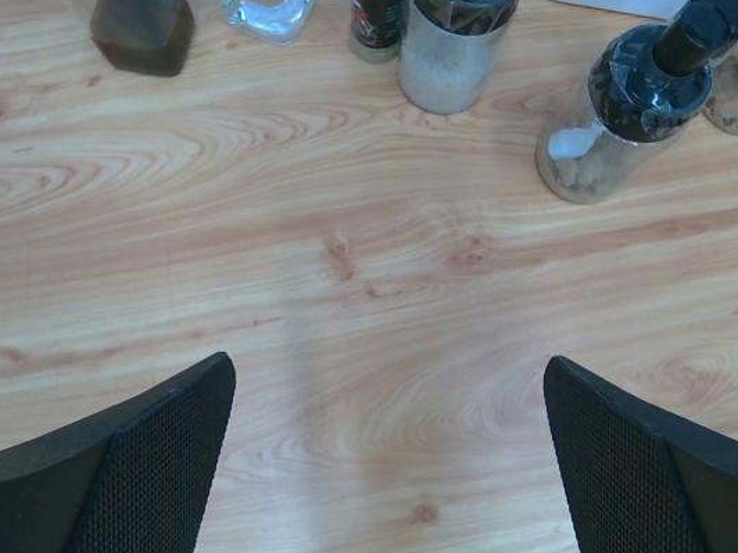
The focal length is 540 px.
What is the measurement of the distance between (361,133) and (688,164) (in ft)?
0.77

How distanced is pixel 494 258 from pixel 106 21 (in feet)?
0.92

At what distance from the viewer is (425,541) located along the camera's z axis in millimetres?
320

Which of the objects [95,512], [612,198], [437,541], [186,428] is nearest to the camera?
[95,512]

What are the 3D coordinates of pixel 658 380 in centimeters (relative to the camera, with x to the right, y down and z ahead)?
(19.0, 6.9, 34.4)

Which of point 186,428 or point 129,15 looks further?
point 129,15

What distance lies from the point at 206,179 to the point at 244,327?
0.342 ft

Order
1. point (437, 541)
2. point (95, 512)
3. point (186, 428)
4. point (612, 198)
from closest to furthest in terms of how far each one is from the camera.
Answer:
1. point (95, 512)
2. point (186, 428)
3. point (437, 541)
4. point (612, 198)

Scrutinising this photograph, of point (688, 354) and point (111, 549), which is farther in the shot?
point (688, 354)

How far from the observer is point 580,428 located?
0.12 meters

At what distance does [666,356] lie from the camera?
0.35 metres

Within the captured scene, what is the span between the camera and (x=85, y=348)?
34.2 centimetres

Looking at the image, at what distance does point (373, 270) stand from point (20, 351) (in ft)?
0.74

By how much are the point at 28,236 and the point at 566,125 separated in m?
0.35

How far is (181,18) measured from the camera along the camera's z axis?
1.190 feet

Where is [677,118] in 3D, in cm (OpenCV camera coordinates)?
(15.7, -8.1, 27.0)

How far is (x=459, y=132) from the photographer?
380mm

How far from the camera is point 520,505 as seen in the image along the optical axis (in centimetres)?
32.5

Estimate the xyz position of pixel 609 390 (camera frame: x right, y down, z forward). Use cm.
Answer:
(5.2, 2.4, 11.3)

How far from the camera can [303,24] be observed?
39.4 cm

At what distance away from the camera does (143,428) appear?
0.10m

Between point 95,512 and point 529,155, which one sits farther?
point 529,155

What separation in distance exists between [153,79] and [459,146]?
21.7 centimetres
